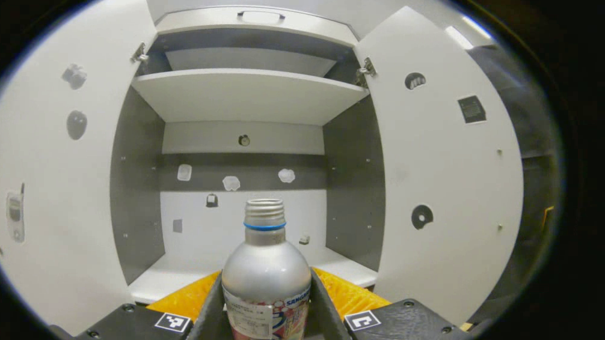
1. Farther one, point (305, 193) or point (411, 229)?
[a] point (411, 229)
[b] point (305, 193)
b
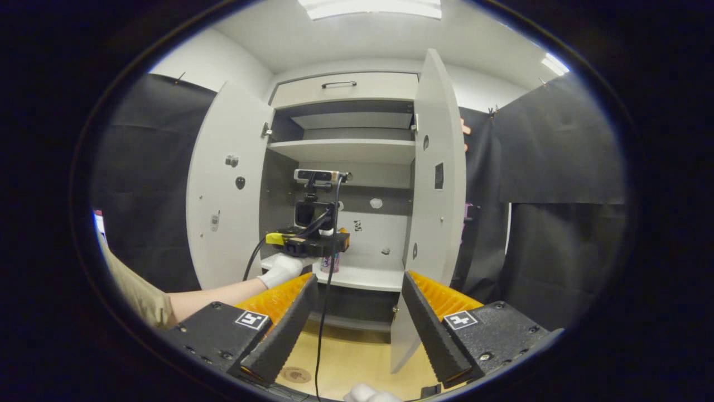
2. Farther one, point (399, 128) or point (332, 143)?
[a] point (332, 143)
[b] point (399, 128)
b
